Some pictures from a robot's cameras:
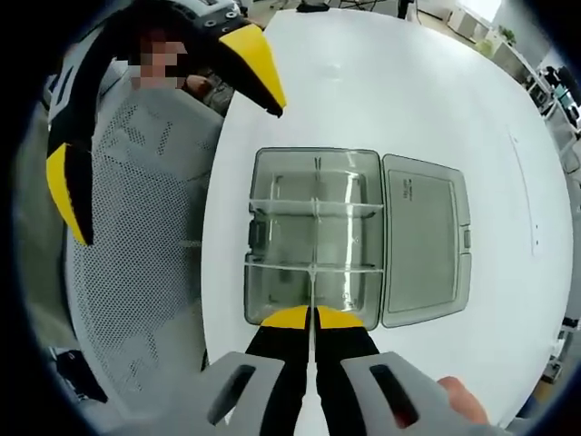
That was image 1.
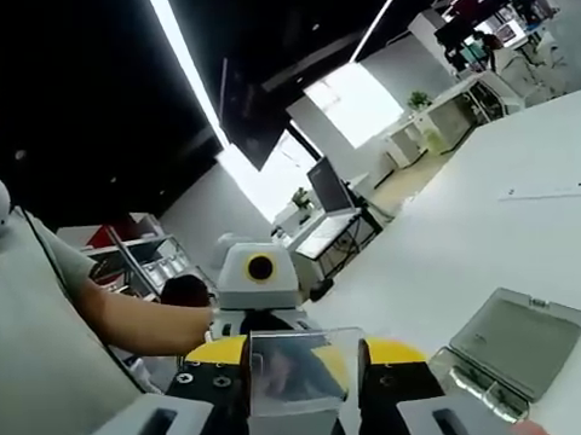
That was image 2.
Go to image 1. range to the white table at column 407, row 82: 23.2 centimeters
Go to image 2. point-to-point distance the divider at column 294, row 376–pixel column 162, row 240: 337.0 centimeters
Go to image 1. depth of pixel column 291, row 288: 19.2 centimeters
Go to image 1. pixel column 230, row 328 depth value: 19.0 centimeters
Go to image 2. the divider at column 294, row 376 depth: 9.3 centimeters
